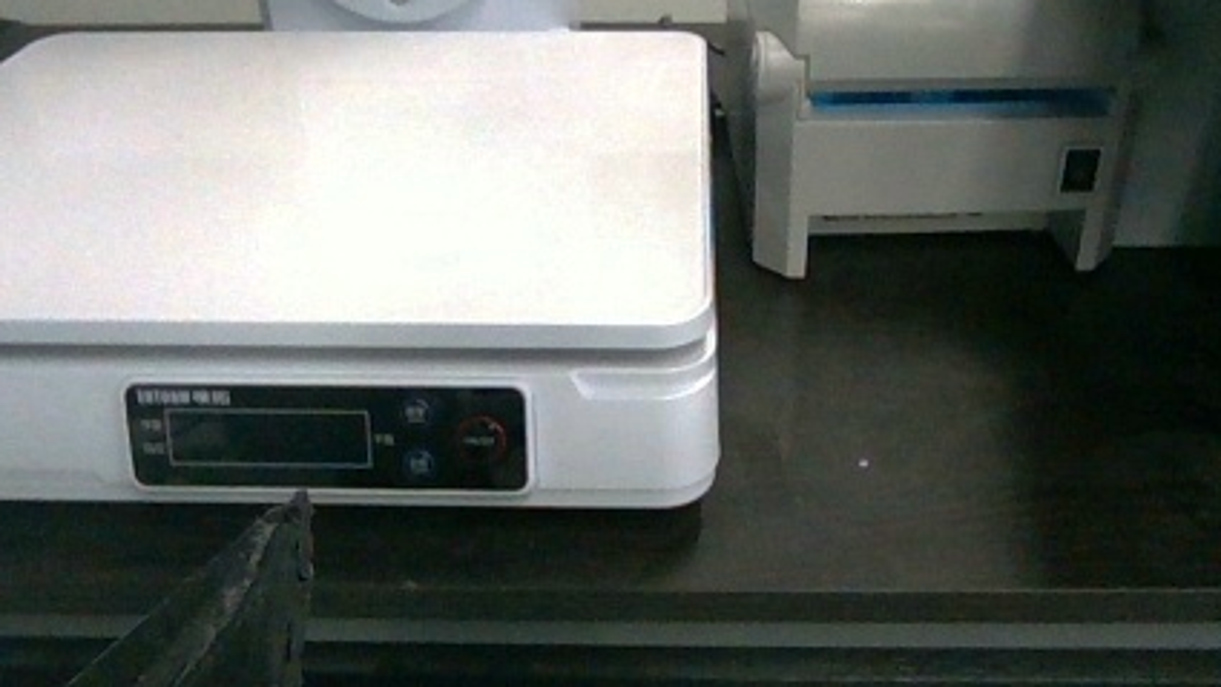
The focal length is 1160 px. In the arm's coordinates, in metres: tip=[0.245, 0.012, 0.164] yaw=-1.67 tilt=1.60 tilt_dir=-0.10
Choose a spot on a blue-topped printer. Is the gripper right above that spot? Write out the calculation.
Blue-topped printer: pixel (946, 50)
Going straight down, the gripper lands: below the picture
Offset right in the picture: about 0.110 m
Offset up in the picture: about 0.409 m
Picture right, in the arm's axes = (cos(yaw), sin(yaw)) = (cos(-1.67), sin(-1.67)) = (-0.099, -0.995)
Picture up, in the arm's axes = (-sin(yaw), cos(yaw)) = (0.995, -0.099)
Move = offset right * picture right + offset up * picture up = 0.110 * (-0.099, -0.995) + 0.409 * (0.995, -0.099) = (0.396, -0.150) m
New position = tip + move = (0.245, 0.012) + (0.396, -0.150) = (0.641, -0.138) m
Length of the move = sqrt(0.396^2 + (-0.150)^2) = 0.423 m
Lined up (within 0.02 m)? 0.423 >= 0.02, so no
